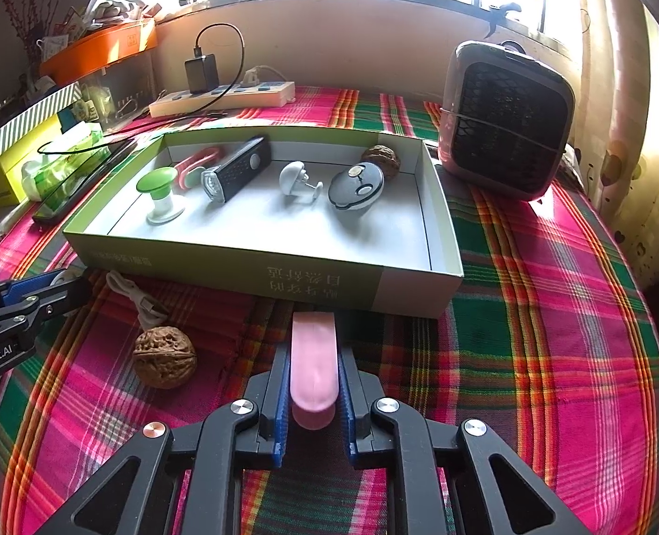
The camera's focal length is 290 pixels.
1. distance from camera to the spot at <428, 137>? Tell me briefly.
The range from the camera to the spot at <428, 137> is 31.3 centimeters.
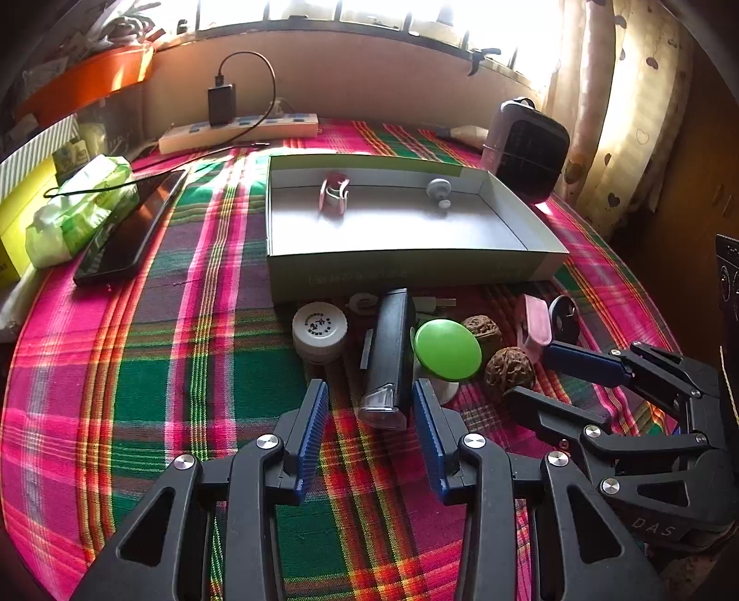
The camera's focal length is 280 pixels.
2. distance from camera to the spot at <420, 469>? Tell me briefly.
The range from the camera to the spot at <420, 469> is 11.7 centimeters.
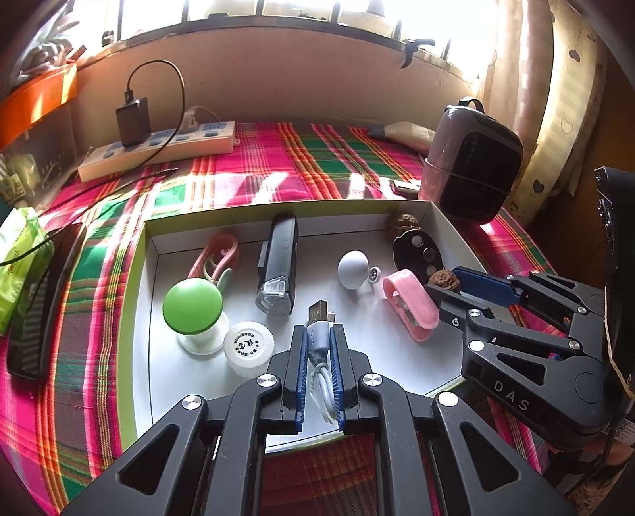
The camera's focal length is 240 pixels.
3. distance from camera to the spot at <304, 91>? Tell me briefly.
The range from the camera to the spot at <304, 91> is 38.3 centimeters.
